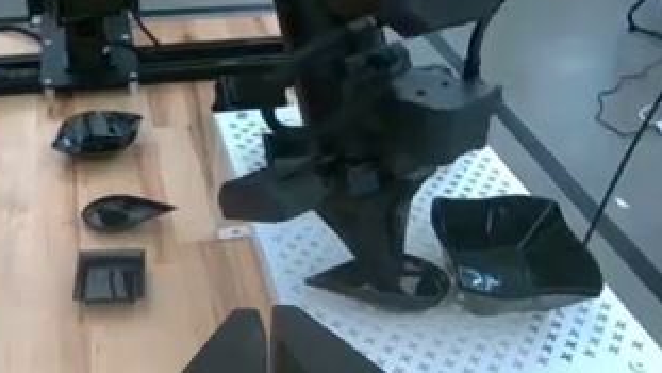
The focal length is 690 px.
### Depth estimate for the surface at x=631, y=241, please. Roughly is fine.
2250 mm.

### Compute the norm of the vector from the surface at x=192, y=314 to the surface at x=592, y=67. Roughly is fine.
2783 mm.

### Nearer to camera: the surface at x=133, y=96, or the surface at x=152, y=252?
The surface at x=152, y=252.

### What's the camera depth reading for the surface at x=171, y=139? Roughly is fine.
795 mm.

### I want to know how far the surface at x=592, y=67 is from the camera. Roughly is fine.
3053 mm.

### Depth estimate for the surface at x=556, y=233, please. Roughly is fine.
468 mm.

